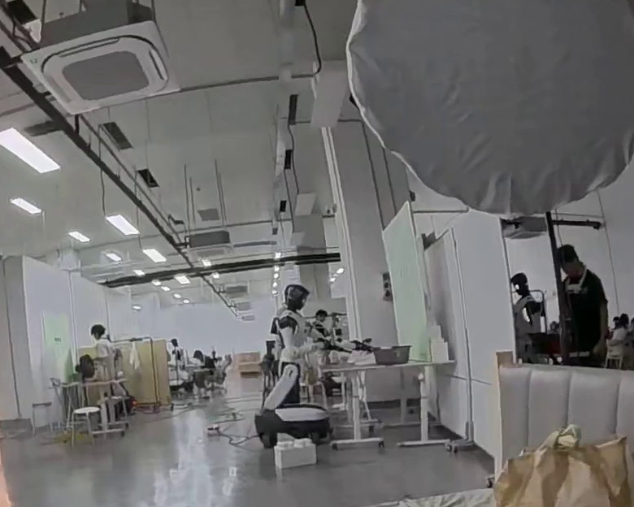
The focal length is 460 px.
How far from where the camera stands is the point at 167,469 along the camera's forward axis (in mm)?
3476

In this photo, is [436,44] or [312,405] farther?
[312,405]

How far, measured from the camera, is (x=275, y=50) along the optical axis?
627.9 cm

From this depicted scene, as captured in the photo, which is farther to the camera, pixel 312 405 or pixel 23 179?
pixel 23 179

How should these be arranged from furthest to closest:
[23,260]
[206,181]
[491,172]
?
[206,181] → [23,260] → [491,172]

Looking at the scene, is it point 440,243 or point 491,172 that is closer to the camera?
point 491,172

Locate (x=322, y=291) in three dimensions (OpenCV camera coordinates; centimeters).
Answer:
(8.7, 60.5, 757.9)

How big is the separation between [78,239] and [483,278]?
268.17 inches

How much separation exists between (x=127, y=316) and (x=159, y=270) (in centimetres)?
96.1

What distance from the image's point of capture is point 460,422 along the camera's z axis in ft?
12.169

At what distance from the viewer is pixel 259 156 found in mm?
8550

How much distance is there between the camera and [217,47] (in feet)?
19.713

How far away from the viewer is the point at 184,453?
13.183 feet

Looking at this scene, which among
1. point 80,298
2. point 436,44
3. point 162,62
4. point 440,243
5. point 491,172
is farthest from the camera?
point 80,298

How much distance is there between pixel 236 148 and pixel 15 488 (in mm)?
6741

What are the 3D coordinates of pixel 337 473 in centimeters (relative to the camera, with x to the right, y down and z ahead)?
(20.8, 157.5, 313.8)

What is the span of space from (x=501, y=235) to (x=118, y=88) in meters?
3.065

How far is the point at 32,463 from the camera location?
147.11 inches

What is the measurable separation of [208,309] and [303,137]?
3269 millimetres

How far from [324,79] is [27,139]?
9.866 feet

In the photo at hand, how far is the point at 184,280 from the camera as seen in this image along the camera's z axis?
24.850ft

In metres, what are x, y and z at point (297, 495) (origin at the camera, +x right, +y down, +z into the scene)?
(-0.069, 1.528, 2.687)

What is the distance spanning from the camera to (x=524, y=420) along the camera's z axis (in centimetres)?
106.4
